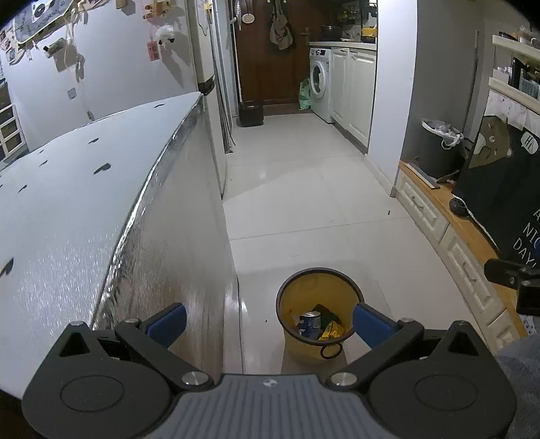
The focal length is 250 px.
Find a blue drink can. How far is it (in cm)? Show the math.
Position in the image: (310, 320)
Opposite edges: (298, 324), (320, 325)
Apparent span = √((320 − 298)² + (325 − 324)²) = 22 px
True span ≈ 6.9 cm
Distance = focal length × true span ÷ apparent span = 250 × 6.9 ÷ 22 = 78.4 cm
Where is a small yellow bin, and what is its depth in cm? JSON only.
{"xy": [327, 287], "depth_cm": 81.0}
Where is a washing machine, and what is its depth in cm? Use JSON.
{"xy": [319, 57], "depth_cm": 202.9}
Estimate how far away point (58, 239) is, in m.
0.16
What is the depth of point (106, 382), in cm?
5.1
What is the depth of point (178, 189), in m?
0.31
